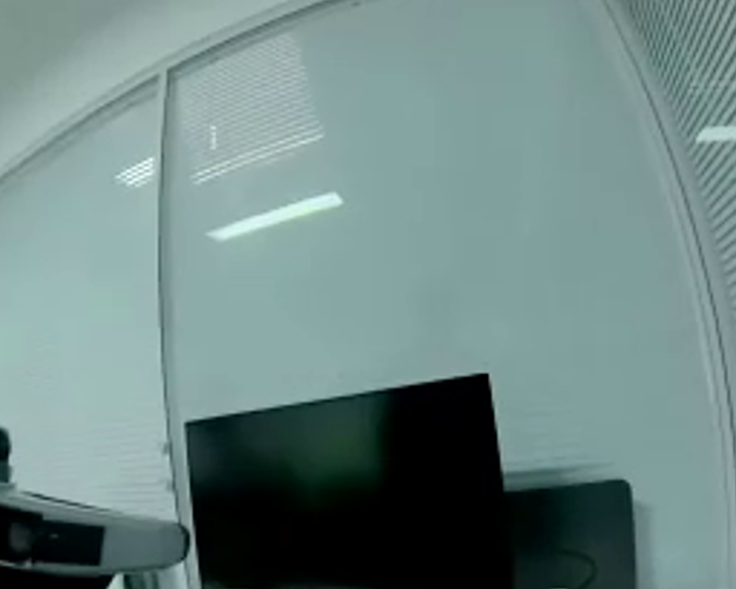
Give me the range from the camera to the surface at (142, 443).
1.06 metres
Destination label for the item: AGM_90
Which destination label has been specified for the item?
AGM_90
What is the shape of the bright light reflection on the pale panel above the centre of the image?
A long, narrow bar
Need depth of the monitor seen at (343, 495) from the camera.
0.70 metres
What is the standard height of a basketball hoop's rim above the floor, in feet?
10 feet
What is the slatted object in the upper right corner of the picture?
Window blinds
Can you tell how far the surface at (127, 84) is from the camera?
1.45 metres
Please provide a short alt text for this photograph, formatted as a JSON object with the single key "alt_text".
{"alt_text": "A tilted view of dark screens in front of a pale, glossy partition with light reflections and window blinds."}
